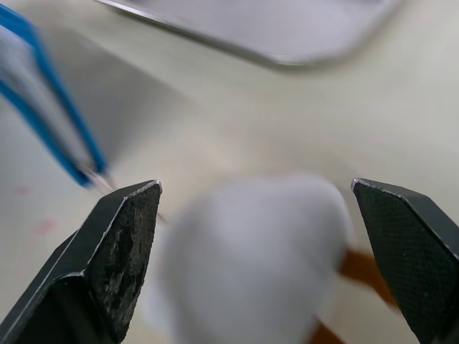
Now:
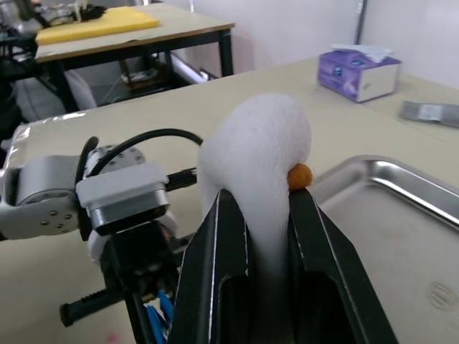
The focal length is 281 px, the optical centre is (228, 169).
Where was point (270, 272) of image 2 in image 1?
moved
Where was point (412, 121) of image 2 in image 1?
out of view
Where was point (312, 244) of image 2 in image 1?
on the gripper
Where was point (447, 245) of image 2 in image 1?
out of view
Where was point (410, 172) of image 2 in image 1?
out of view
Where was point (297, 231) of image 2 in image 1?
on the gripper
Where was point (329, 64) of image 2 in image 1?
out of view
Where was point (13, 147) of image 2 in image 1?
out of view
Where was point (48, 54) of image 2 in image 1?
out of view
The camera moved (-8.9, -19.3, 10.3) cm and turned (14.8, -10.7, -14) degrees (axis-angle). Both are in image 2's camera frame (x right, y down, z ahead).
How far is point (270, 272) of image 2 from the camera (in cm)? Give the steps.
In image 1: it moved, so can't triangulate
Depth by eye ≈ 6.6 cm
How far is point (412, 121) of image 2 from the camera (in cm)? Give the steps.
In image 1: out of view, so can't triangulate
Depth by eye ≈ 49.5 cm
